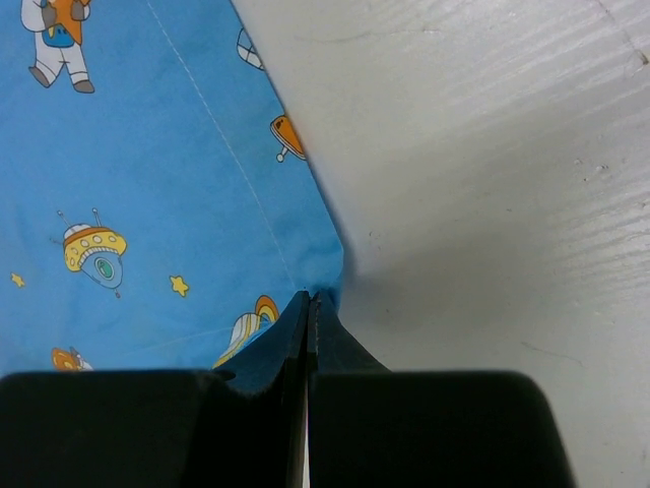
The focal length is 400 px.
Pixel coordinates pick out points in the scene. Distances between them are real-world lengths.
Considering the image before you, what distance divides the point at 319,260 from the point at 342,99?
6.0cm

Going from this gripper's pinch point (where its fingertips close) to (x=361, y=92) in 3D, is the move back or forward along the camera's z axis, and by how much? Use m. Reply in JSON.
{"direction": "back", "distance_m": 0.024}

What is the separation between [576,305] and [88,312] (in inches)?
9.87

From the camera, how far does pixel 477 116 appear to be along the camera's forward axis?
0.12m

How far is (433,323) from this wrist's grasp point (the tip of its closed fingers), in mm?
46

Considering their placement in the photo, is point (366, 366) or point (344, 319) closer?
point (366, 366)

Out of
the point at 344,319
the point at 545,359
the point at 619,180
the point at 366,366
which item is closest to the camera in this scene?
the point at 366,366

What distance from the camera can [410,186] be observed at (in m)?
0.13

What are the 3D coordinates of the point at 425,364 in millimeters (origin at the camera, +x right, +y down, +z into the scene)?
(39, 47, 159)

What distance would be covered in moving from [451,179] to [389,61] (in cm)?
4.0

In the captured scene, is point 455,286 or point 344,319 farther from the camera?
point 344,319

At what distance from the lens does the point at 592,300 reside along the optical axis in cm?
12.4

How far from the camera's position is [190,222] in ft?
0.57

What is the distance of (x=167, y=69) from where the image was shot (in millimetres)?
148

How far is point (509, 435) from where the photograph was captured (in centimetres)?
3.0

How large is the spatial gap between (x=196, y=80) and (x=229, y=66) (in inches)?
0.61

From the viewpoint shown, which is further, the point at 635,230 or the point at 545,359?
the point at 545,359

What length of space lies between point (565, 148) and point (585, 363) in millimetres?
73

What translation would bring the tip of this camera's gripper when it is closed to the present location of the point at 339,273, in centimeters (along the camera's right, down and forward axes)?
(1.0, -0.9, 0.7)

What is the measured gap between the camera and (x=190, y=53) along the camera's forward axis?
14.1 cm

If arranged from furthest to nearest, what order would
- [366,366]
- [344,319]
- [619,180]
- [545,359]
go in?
[344,319] > [545,359] > [619,180] > [366,366]

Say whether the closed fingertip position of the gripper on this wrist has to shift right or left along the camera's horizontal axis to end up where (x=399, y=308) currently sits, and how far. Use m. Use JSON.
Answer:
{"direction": "right", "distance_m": 0.033}

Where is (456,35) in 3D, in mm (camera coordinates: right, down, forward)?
(35, -58, 109)

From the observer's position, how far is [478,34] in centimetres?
10.7

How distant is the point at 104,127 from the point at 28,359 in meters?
0.23

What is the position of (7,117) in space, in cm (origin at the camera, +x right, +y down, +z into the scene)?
(-15.6, -6.3, 19.4)

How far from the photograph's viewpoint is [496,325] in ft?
0.46
